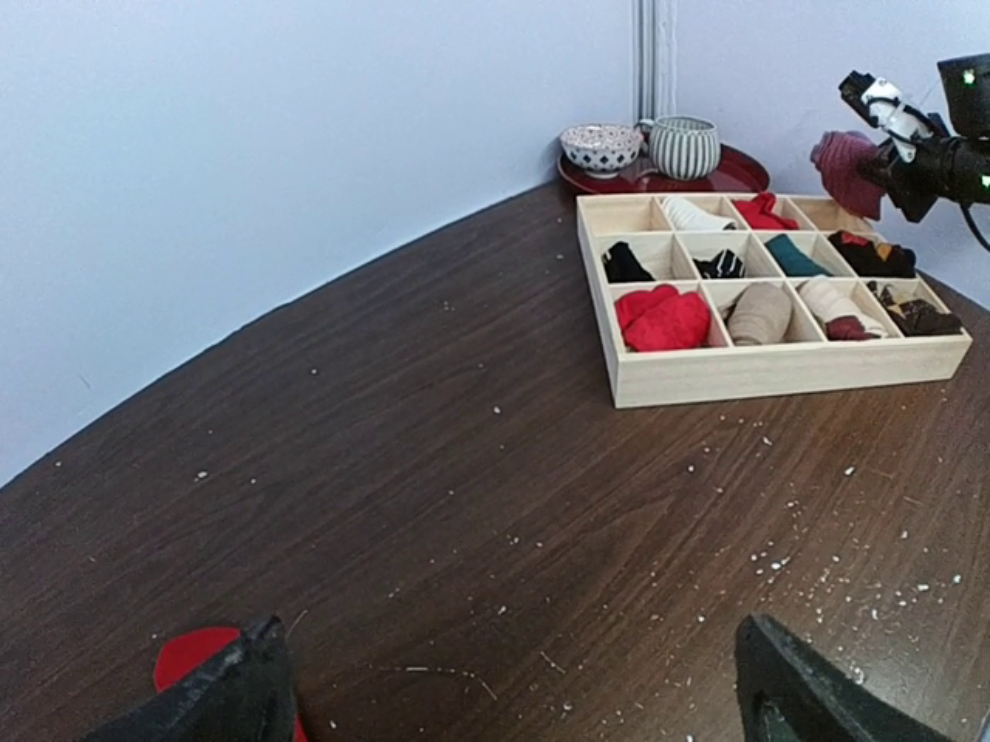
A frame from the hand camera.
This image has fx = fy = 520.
Input: What forward advance puts the fingertips level with the wooden box seen at (775, 371), in inches? Format: JSON
Output: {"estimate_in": 10.7}
Input: Does the end effector need a leftward or rightward shift to align with the wooden box seen at (775, 371)? Format: JSON
Output: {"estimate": "right"}
